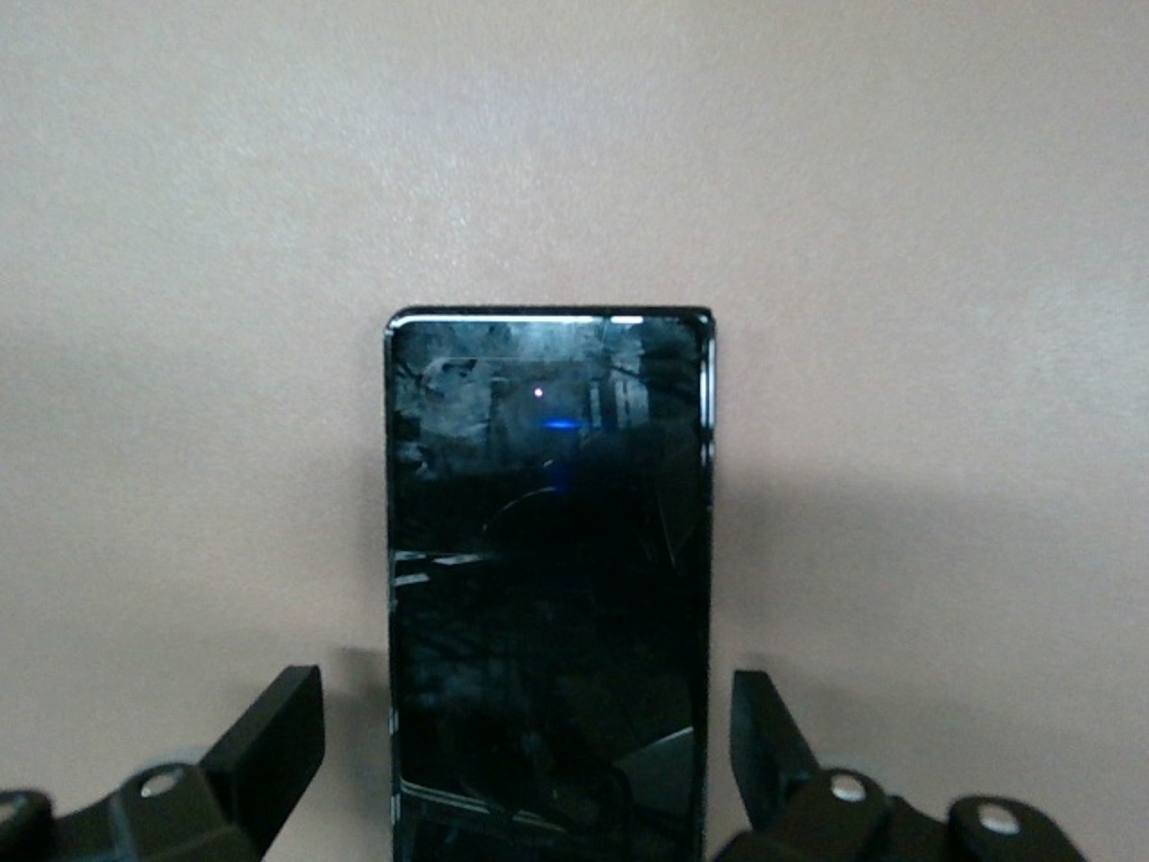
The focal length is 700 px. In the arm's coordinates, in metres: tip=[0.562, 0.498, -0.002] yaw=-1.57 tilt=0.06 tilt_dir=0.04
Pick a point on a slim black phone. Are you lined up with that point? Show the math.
Slim black phone: pixel (548, 593)
Spot straight below the gripper: (533, 686)
Offset right in the picture ~ 0.004 m
Offset up in the picture ~ 0.025 m
Picture right, in the arm's axes = (cos(yaw), sin(yaw)) = (cos(-1.57), sin(-1.57)) = (0.001, -1.000)
Picture up, in the arm's axes = (-sin(yaw), cos(yaw)) = (1.000, 0.001)
Move = offset right * picture right + offset up * picture up = 0.004 * (0.001, -1.000) + 0.025 * (1.000, 0.001) = (0.025, -0.004) m
Target = tip + move = (0.562, 0.498) + (0.025, -0.004) = (0.587, 0.494) m
Length of the move = sqrt(0.025**2 + (-0.004)**2) = 0.025 m
Lined up (within 0.02 m)? 0.025 >= 0.02, so no
